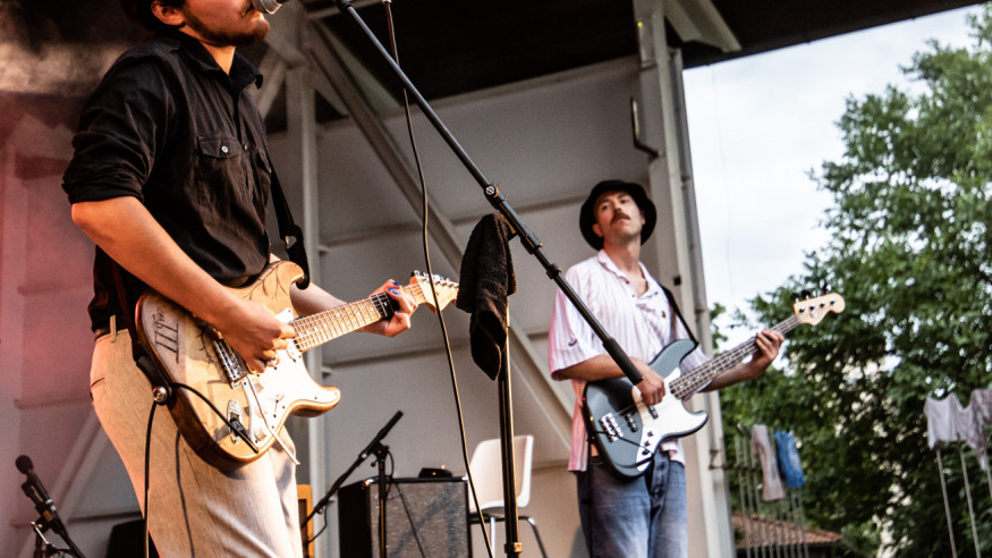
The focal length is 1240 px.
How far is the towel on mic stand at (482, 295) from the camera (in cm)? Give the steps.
Opposite edges: (499, 215), (476, 365)
Real size parallel to the image plane ≈ 32.3 cm
Size in the image = √((499 − 476)² + (365 − 215)²) = 152 px
Distance = focal length × real size / size in the image = 1240 × 32.3 / 152 = 263.5 cm
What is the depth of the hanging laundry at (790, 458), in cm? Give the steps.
Opposite edges: (782, 429), (795, 488)
Real size parallel to the image plane ≈ 39.2 cm
Size in the image = √((795 − 782)² + (488 − 429)²) = 60 px
Distance = focal length × real size / size in the image = 1240 × 39.2 / 60 = 810.1 cm
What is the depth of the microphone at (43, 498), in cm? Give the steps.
Opposite edges: (21, 454), (51, 531)
Real size parallel to the image plane ≈ 35.9 cm
Size in the image = √((51 − 21)² + (531 − 454)²) = 83 px
Distance = focal length × real size / size in the image = 1240 × 35.9 / 83 = 536.3 cm
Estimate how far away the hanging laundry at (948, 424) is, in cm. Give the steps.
Opposite edges: (931, 394), (931, 449)
Real size parallel to the image plane ≈ 34.0 cm
Size in the image = 449 − 394 = 55 px
Distance = focal length × real size / size in the image = 1240 × 34.0 / 55 = 766.5 cm
